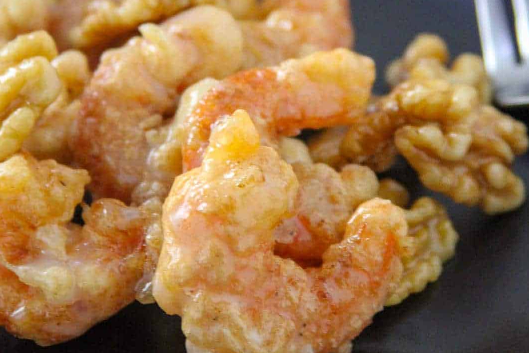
length estimate for the candied walnut at <439, 143>: 42 millimeters
Euclidean distance the fried shrimp at <259, 283> to the candied walnut at <439, 143>: 60 millimeters
the fried shrimp at <259, 283> depth: 286 millimeters
